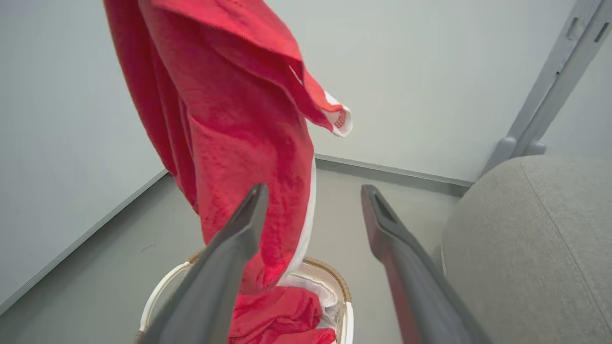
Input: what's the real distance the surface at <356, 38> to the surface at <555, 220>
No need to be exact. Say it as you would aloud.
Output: five hundred nineteen millimetres
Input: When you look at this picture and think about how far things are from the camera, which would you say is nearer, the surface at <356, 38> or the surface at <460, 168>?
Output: the surface at <356, 38>
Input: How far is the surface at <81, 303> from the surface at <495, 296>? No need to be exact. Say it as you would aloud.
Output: seven hundred sixty-six millimetres
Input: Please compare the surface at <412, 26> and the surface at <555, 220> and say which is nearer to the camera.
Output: the surface at <555, 220>
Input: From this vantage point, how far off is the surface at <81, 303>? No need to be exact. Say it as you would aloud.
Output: four hundred seventy-nine millimetres
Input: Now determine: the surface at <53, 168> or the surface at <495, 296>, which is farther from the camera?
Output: the surface at <53, 168>
